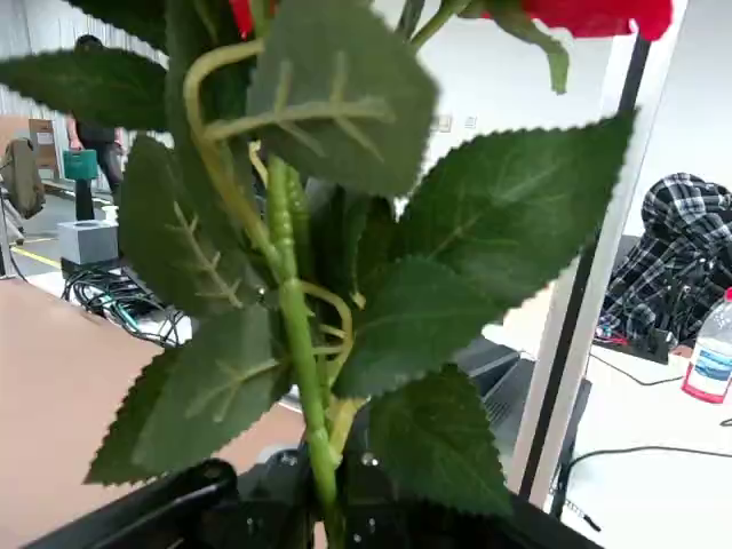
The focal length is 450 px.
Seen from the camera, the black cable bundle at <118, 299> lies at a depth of eighty-seven centimetres.
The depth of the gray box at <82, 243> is one hundred one centimetres.
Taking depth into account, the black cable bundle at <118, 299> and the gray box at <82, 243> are twenty-four centimetres apart.
